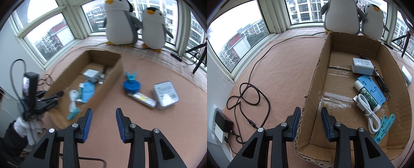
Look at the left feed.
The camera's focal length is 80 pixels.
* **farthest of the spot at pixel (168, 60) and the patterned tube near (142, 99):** the spot at pixel (168, 60)
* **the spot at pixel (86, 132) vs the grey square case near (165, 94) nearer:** the spot at pixel (86, 132)
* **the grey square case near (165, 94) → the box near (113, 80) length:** 15.2 cm
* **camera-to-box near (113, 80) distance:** 22.6 cm
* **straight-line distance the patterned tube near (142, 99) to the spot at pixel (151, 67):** 14.3 cm
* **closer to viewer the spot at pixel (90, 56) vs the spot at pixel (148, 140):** the spot at pixel (148, 140)
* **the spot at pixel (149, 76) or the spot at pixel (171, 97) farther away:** the spot at pixel (149, 76)
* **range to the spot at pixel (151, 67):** 24.8 cm
